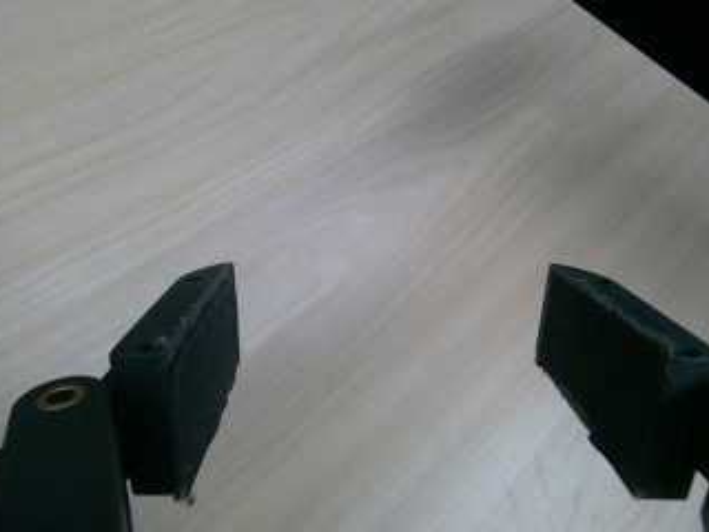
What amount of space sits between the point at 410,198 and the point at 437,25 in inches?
6.27

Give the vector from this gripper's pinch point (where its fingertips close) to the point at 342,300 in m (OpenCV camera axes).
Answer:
(-0.014, 0.009, 0.123)

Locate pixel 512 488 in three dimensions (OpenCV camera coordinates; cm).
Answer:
(7.0, 9.8, 21.2)

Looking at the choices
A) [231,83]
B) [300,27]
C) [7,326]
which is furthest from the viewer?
[300,27]

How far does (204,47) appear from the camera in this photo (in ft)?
0.969

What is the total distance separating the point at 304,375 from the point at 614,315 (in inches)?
6.18

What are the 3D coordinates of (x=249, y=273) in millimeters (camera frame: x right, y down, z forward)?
(-51, 4, 233)

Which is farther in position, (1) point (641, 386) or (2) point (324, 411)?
(2) point (324, 411)

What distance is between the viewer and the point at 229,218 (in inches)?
9.64

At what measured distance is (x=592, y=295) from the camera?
0.085 meters

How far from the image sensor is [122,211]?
235 millimetres

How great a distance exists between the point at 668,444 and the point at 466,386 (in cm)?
16.2

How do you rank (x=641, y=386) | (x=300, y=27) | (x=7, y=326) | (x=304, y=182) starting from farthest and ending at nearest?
(x=300, y=27) > (x=304, y=182) > (x=7, y=326) > (x=641, y=386)

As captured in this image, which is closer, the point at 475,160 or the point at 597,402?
the point at 597,402

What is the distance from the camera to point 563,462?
22.2 cm

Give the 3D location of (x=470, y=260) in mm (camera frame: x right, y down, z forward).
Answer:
(63, -3, 263)

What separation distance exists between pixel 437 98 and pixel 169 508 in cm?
27.3

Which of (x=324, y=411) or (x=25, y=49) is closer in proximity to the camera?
(x=324, y=411)

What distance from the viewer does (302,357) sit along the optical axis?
0.719 ft

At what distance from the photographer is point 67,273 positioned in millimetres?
216

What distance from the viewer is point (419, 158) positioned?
0.947ft

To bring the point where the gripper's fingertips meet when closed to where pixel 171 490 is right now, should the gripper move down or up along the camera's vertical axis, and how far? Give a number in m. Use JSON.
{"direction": "down", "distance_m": 0.026}

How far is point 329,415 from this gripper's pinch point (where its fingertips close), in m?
0.114

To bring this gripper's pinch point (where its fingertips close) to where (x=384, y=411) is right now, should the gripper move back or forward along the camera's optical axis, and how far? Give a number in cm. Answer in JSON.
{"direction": "forward", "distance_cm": 10.3}

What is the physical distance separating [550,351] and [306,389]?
0.137m

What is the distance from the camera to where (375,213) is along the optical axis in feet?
0.868

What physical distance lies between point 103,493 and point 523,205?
0.910 ft
